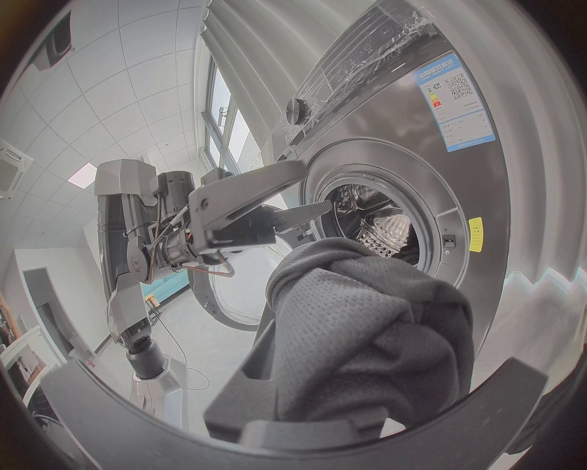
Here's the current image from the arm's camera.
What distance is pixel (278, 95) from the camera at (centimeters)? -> It's roughly 75.3cm from the lens.
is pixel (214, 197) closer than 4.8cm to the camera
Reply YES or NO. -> NO.
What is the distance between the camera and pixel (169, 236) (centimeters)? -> Pixel (169, 236) sits about 15.8cm away.
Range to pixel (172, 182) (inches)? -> Estimated at 6.6in.
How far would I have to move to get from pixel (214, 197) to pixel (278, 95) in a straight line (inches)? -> Around 41.0in.
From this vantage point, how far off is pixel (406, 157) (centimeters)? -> I'd estimate 19.0cm.
